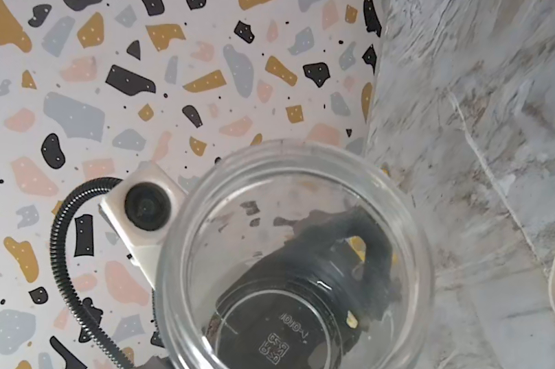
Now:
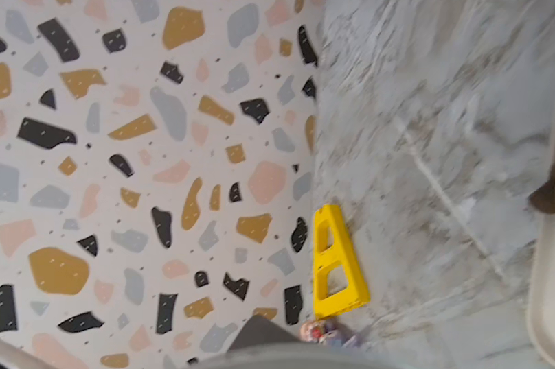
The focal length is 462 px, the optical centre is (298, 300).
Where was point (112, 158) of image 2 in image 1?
[185, 109]
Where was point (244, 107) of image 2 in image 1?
[307, 69]
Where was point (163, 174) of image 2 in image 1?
[228, 127]
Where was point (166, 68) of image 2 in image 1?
[239, 27]
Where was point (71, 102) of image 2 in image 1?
[154, 54]
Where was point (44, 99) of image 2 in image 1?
[131, 49]
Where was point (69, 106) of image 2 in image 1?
[152, 57]
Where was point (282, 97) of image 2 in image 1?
[343, 63]
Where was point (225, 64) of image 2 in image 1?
[293, 26]
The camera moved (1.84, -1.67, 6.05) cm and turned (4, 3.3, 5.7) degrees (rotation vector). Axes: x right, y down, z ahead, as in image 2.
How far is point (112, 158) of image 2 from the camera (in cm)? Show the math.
Same point in image 1: (185, 109)
Lens distortion: small, but non-square pixels can throw off triangulation
Depth ≈ 56.9 cm
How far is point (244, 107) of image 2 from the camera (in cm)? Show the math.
Same point in image 1: (307, 69)
Lens distortion: small, but non-square pixels can throw off triangulation
Depth ≈ 63.6 cm
